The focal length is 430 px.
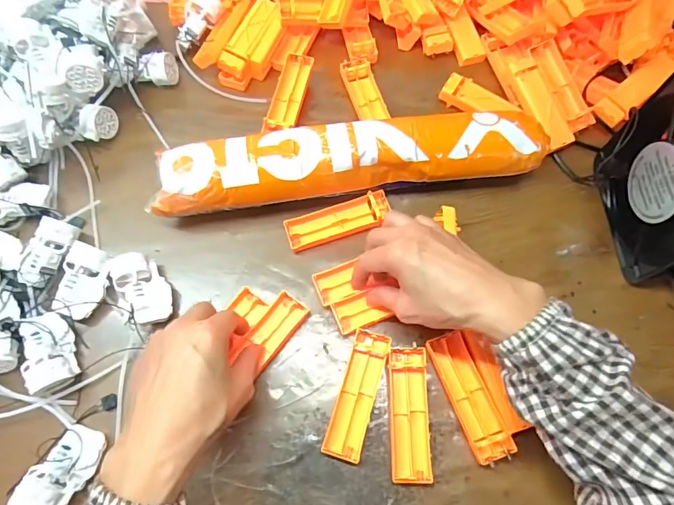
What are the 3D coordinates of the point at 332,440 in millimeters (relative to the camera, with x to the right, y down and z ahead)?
(-4, 161, 369)

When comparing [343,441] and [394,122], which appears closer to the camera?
[343,441]

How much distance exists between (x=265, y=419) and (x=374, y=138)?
10.97 inches

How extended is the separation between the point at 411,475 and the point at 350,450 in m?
0.054

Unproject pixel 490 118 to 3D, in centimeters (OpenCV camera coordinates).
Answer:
(15.2, -13.3, 42.7)

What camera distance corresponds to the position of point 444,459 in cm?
37.4

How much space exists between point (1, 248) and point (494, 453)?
497mm

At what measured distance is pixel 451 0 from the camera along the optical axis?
51.2 centimetres

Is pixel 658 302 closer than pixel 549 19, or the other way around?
pixel 658 302

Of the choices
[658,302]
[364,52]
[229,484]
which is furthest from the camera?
[364,52]

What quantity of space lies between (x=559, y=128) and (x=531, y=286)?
0.243 meters

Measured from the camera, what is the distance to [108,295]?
429 mm

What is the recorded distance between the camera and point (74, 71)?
0.431 metres

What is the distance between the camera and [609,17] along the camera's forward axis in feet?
1.621

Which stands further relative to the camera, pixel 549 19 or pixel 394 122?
pixel 549 19

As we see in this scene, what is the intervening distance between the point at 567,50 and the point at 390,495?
1.694ft

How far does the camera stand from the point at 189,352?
0.302 m

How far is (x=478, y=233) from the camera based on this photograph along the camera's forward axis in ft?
1.503

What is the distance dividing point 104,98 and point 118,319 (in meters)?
0.246

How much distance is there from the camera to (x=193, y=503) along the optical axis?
35.9 cm

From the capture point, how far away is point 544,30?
0.486m

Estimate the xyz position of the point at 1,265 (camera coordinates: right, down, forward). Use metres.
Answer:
(-0.326, 0.013, 0.417)

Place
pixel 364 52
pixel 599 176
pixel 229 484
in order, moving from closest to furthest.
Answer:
1. pixel 229 484
2. pixel 599 176
3. pixel 364 52
